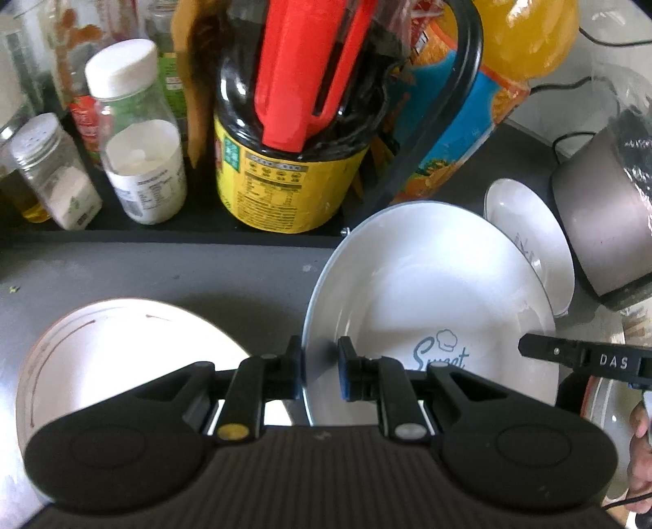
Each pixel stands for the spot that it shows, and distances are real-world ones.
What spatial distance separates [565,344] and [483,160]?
0.302 m

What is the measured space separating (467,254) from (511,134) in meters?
0.344

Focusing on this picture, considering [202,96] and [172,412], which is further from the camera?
[202,96]

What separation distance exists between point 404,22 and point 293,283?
0.640 ft

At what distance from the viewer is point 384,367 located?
0.095 metres

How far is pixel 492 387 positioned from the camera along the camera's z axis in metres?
0.074

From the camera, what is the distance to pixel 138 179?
16.2 centimetres

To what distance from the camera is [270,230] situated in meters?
0.217

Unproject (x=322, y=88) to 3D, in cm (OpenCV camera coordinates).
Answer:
(0.0, -9.2, 13.2)

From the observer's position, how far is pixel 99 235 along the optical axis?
0.194 metres

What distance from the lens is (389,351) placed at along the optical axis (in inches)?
7.28

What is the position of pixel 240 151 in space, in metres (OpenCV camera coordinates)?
(-0.044, -0.066, 0.152)

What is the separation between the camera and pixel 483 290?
20.9cm

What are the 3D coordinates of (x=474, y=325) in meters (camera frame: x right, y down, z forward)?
(0.113, 0.039, 0.204)

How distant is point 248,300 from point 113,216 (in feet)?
0.444

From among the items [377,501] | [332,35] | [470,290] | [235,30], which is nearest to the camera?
[377,501]

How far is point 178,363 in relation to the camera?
17.8 centimetres

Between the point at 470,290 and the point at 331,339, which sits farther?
the point at 470,290

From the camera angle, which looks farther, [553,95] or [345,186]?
[553,95]

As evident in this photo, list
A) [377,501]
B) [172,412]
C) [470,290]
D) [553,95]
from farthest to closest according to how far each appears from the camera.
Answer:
[553,95] > [470,290] > [172,412] > [377,501]

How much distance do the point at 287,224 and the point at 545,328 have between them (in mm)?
217

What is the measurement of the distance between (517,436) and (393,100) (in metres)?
0.212

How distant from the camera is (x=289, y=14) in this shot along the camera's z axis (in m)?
0.079
